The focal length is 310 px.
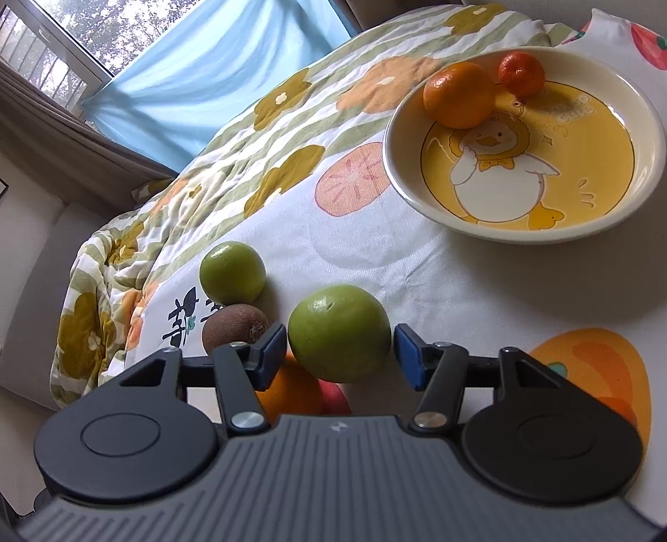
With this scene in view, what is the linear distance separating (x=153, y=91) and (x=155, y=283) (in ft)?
3.37

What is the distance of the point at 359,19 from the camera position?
3.545 feet

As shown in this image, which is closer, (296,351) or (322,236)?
(296,351)

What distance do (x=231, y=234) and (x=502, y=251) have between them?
0.28 m

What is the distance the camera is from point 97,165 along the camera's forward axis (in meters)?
1.27

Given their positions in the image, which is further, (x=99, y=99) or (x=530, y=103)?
(x=99, y=99)

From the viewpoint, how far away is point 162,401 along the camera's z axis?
57mm

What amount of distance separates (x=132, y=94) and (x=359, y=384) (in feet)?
5.60

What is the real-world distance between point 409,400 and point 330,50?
5.181 ft

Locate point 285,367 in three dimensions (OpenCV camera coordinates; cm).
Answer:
(-2.4, 5.3, 13.9)

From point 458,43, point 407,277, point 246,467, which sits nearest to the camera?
point 246,467

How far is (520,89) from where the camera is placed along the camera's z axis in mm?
185

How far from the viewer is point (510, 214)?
0.531 ft

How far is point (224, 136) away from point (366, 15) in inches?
32.14

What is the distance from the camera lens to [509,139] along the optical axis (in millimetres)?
187

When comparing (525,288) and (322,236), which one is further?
(322,236)

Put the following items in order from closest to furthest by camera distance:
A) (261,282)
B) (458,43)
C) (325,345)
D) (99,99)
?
1. (325,345)
2. (261,282)
3. (458,43)
4. (99,99)

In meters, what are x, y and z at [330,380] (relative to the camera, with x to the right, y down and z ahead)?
(-0.003, 0.056, 0.133)

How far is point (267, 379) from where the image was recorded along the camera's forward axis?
99mm

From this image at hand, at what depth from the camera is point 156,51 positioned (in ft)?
3.48

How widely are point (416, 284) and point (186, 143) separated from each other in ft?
5.42

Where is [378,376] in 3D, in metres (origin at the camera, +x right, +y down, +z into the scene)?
(0.023, 0.067, 0.164)

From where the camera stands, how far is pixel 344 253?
8.93 inches
